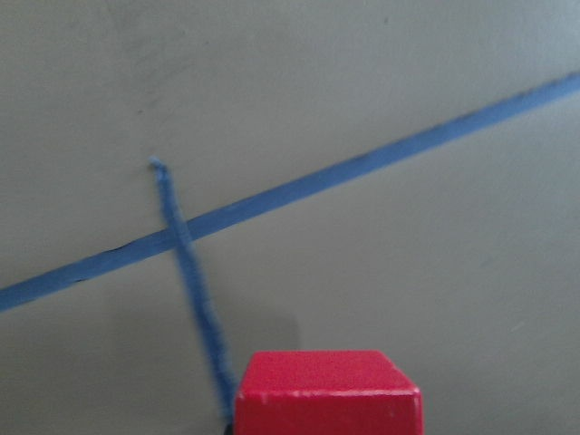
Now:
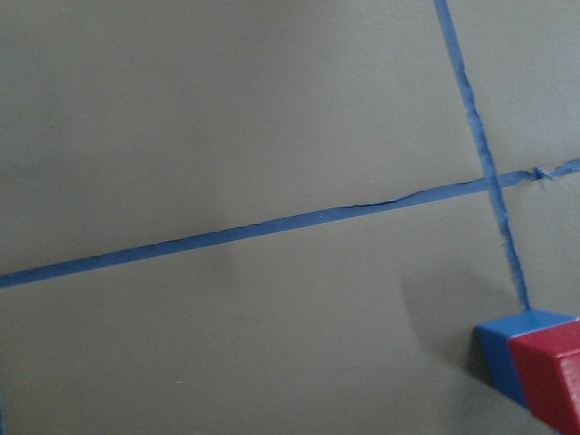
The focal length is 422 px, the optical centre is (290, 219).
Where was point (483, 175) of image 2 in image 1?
out of view
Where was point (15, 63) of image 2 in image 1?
out of view
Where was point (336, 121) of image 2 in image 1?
out of view
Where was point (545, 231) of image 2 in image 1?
out of view
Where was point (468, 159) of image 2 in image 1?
out of view
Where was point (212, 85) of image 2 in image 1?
out of view
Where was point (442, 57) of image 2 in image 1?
out of view
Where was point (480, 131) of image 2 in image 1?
out of view
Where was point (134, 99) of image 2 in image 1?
out of view
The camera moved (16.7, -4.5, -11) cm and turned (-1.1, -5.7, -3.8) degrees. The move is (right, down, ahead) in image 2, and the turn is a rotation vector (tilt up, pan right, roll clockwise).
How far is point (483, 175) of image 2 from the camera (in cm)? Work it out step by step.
Match in image 1: out of view, so can't triangulate
Depth ≈ 32.1 cm
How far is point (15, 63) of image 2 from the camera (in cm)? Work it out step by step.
Match in image 1: out of view, so can't triangulate
Depth ≈ 32.6 cm
